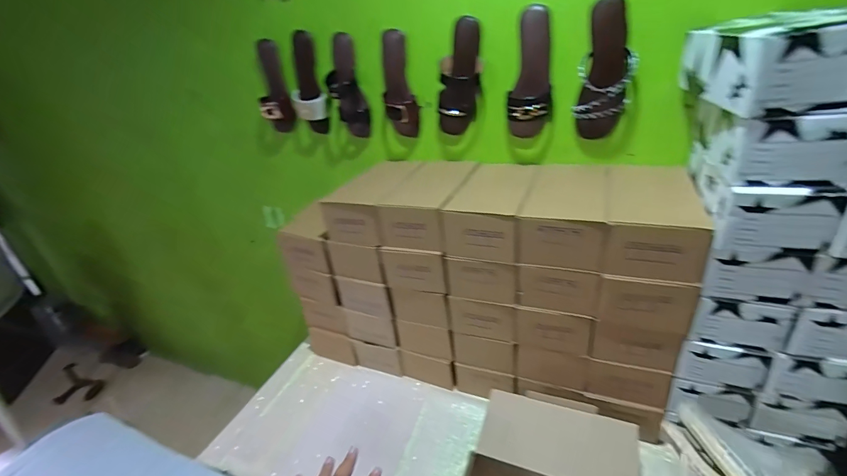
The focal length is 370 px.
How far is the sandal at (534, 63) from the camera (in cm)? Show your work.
Edge pixels: (529, 5), (529, 138)
Physical size ~ 26.7 cm
Size in pixels = 138 - 5 = 133 px
Depth = focal length * physical size / size in pixels = 370 * 26.7 / 133 = 74.3 cm
